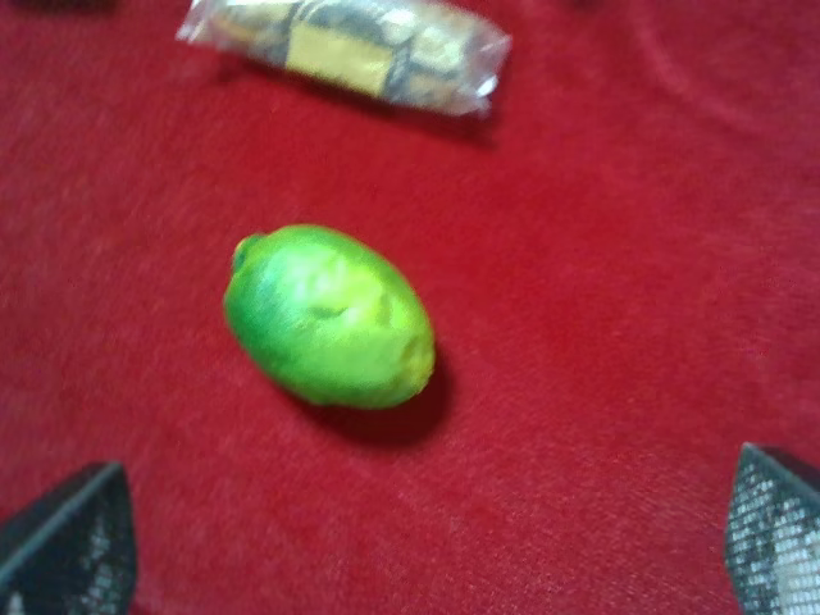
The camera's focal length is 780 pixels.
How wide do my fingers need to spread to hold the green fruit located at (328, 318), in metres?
~0.060 metres
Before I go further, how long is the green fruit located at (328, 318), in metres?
~0.089 metres
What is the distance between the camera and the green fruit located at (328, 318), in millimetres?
~278 millimetres
